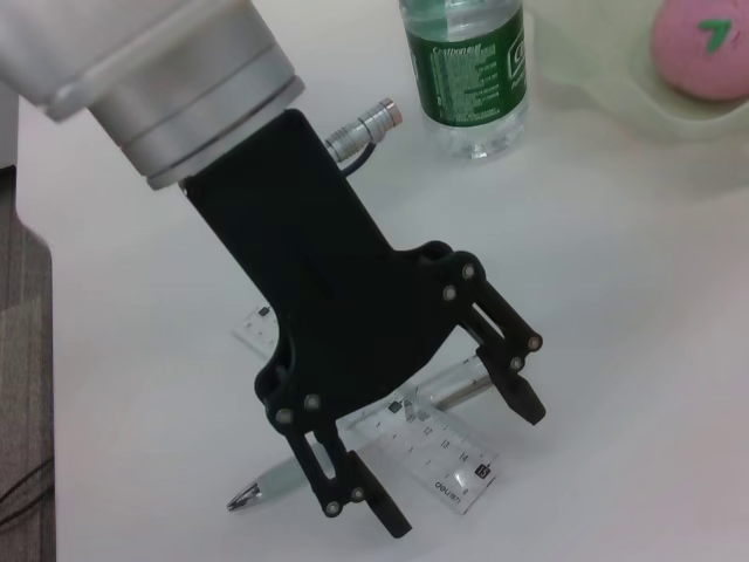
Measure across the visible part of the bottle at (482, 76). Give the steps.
Physical size ≈ 5.7 cm
Opposite edges: (415, 81), (525, 74)
Size in the image = sqrt((525 - 415)^2 + (81 - 74)^2) = 110 px
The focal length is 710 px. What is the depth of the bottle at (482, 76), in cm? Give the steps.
Distance = focal length * physical size / size in the image = 710 * 5.7 / 110 = 36.8 cm
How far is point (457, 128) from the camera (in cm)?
38.4
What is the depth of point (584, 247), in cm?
35.4
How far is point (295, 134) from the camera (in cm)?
19.2
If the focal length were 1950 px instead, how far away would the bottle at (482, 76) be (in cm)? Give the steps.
Distance = focal length * physical size / size in the image = 1950 * 5.7 / 110 = 101.0 cm
